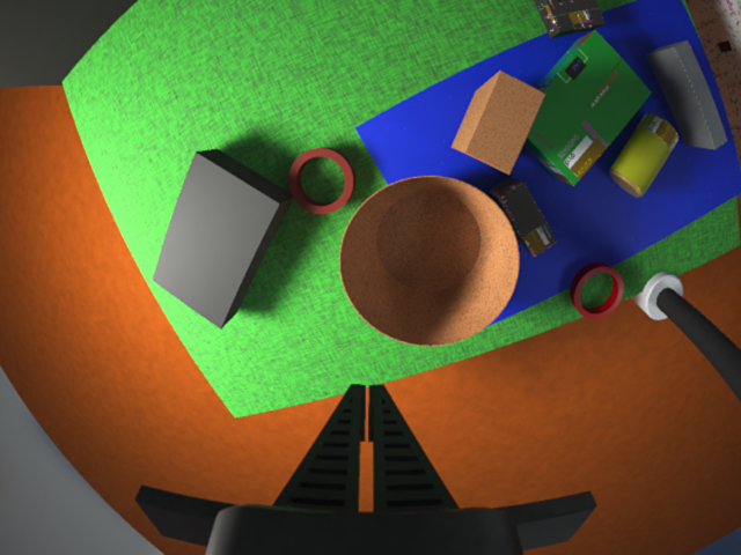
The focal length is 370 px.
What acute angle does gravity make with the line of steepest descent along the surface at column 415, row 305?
about 22°
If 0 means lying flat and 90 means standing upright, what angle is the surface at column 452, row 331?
about 80°
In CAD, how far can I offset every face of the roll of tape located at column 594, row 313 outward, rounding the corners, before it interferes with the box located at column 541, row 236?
about 10.3 centimetres
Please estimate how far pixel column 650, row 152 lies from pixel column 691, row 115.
about 11.5 centimetres
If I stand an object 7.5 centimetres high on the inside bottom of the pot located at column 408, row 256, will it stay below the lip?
yes
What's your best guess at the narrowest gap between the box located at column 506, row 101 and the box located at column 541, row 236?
about 4.1 centimetres
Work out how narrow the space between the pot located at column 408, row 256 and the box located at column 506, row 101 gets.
about 3.2 centimetres
